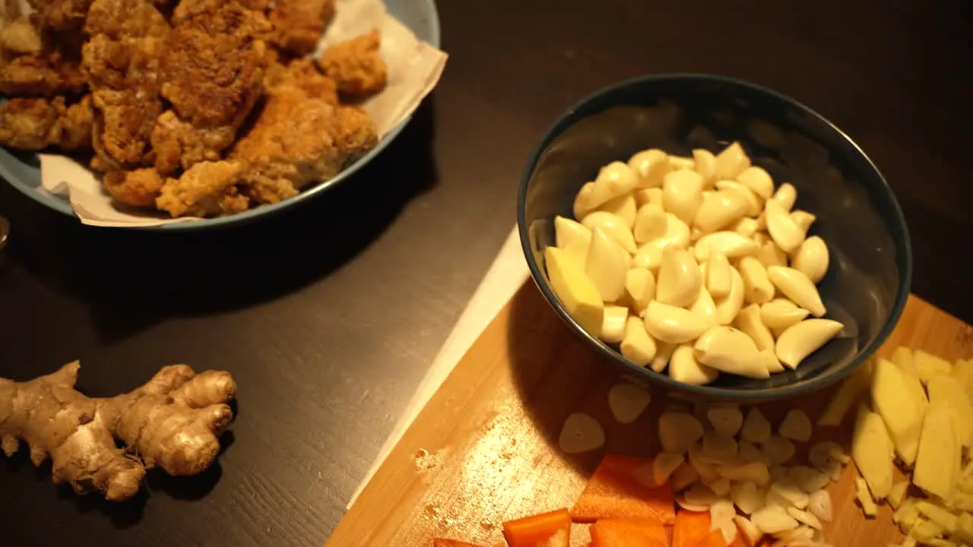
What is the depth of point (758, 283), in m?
0.54
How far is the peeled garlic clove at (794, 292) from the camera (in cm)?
53.5
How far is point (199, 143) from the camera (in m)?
0.57
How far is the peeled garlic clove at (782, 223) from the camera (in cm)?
54.6
